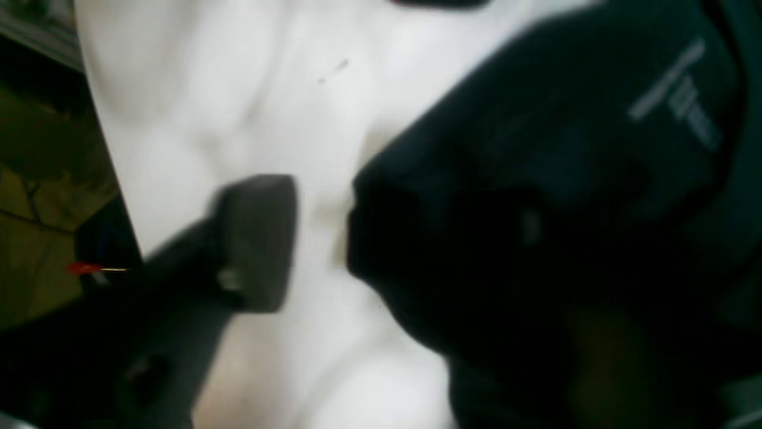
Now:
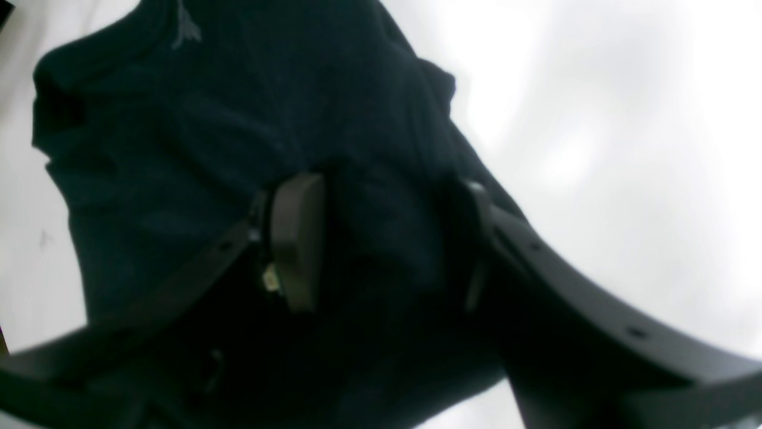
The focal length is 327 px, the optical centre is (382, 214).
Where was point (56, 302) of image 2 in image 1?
[276, 347]
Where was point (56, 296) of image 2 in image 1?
[279, 340]
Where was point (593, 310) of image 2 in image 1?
on the gripper
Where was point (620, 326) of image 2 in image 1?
on the gripper
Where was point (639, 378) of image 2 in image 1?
on the gripper
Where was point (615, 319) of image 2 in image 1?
on the gripper
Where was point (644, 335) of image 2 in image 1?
on the gripper
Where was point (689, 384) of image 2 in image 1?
on the gripper
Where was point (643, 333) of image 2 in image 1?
on the gripper
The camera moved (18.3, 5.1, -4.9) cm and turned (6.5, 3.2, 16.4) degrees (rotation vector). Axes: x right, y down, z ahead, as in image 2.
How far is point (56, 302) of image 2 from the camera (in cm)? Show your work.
In image 1: (276, 347)
Lens distortion: small
Corrected for the turn = (276, 347) rotated by (-6.5, -3.2, -16.4) degrees = (300, 425)
Shift in x = 300 - 56 = 244 px
Pixels from centre = 300 - 382 = -82 px
Depth = (focal length * move right - pixels from centre * move ahead) / shift = (327 * 18.3 - (-82) * (-4.9)) / 244 = (5984.1 - 401.8) / 244 = 5582.3 / 244 = 22.9 cm
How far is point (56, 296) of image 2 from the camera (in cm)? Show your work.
In image 1: (279, 340)
Lens distortion: small
Corrected for the turn = (279, 340) rotated by (-6.5, -3.2, -16.4) degrees = (301, 416)
Shift in x = 301 - 56 = 245 px
Pixels from centre = 301 - 382 = -81 px
Depth = (focal length * move right - pixels from centre * move ahead) / shift = (327 * 18.3 - (-81) * (-4.9)) / 245 = (5984.1 - 396.9) / 245 = 5587.2 / 245 = 22.8 cm
